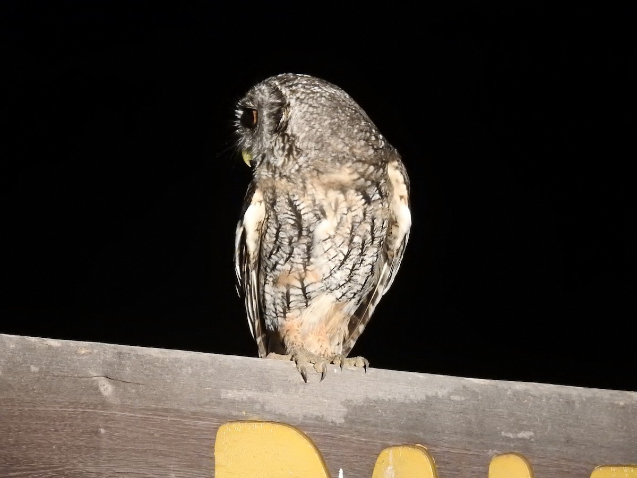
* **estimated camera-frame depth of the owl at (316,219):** 62 centimetres
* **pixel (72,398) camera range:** 45 centimetres
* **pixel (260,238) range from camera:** 65 centimetres
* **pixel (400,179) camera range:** 65 centimetres
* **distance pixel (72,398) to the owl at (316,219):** 22 centimetres
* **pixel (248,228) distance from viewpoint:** 64 centimetres
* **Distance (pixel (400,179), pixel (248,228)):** 11 centimetres
